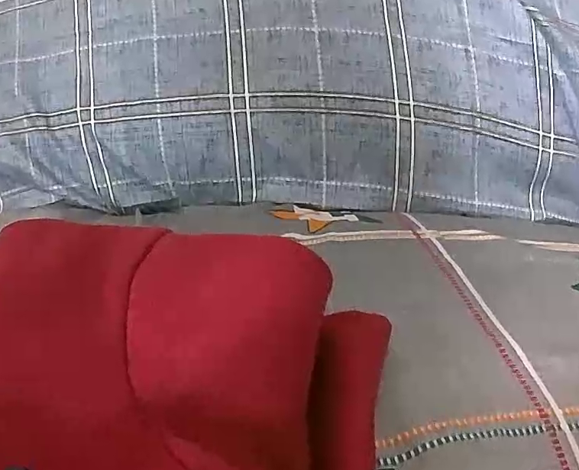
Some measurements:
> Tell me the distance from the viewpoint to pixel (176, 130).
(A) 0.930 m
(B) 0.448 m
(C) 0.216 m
(B) 0.448 m
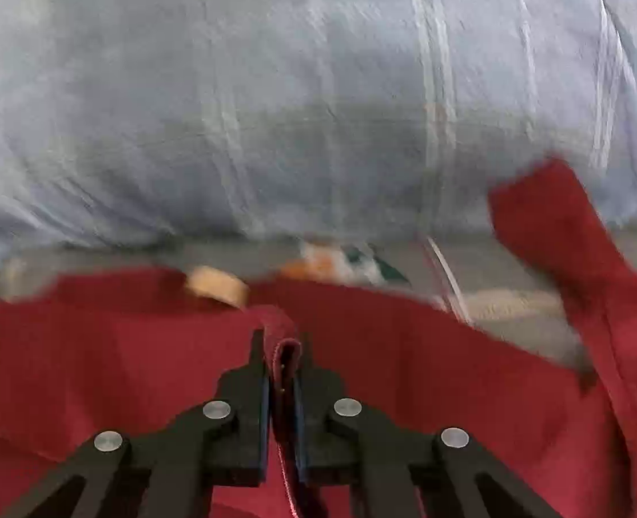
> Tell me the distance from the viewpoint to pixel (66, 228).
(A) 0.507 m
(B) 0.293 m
(B) 0.293 m
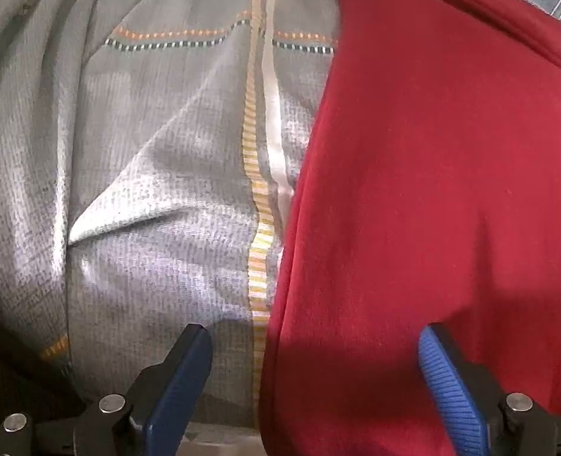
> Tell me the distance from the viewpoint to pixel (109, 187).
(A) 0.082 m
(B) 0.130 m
(B) 0.130 m
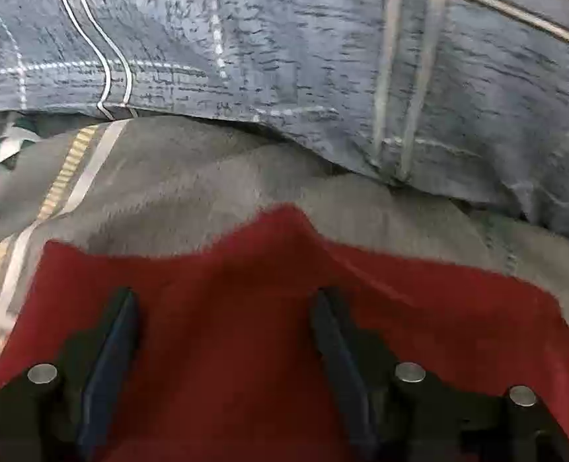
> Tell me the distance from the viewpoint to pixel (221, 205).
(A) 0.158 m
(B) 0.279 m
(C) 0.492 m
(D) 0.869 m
(A) 0.158 m
